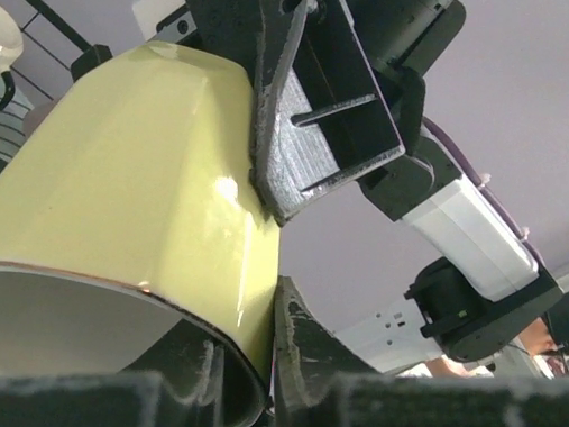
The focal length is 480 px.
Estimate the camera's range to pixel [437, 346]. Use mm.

479

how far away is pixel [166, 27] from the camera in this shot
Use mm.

218

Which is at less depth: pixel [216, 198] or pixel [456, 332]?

pixel [216, 198]

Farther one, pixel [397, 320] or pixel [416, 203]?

pixel [397, 320]

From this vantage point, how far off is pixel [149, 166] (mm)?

102

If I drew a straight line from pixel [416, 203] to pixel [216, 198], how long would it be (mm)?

236

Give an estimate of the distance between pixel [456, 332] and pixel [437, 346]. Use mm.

25

